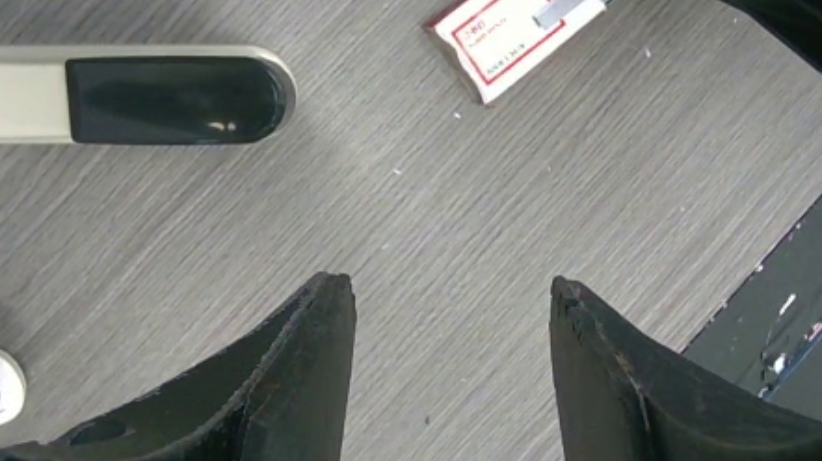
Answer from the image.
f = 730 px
**Question:** For the next grasp on the stapler at [75, 97], shift left or shift right?
**Answer:** Left.

**Question:** Along the approach axis only, how far from the fingertips to the stapler at [75, 97]?
**Answer:** Approximately 8.1 centimeters.

